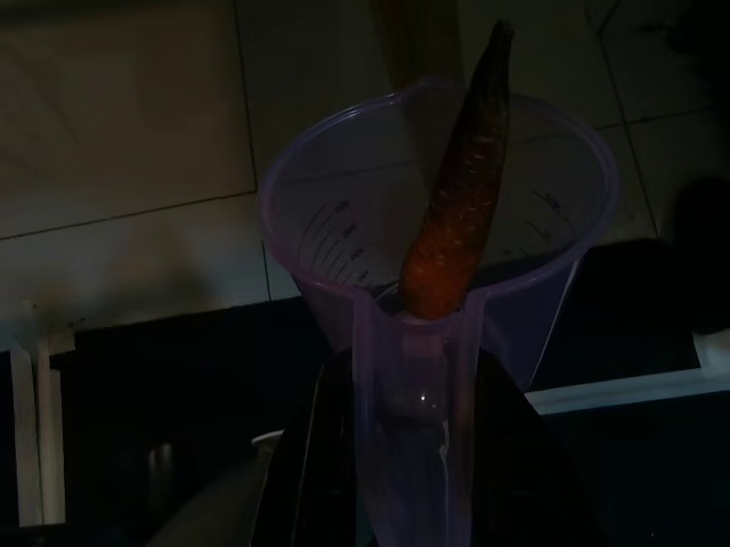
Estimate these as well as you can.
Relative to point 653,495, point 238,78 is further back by 183 millimeters.
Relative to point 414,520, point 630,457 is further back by 445 millimeters.
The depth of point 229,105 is 720 millimeters.
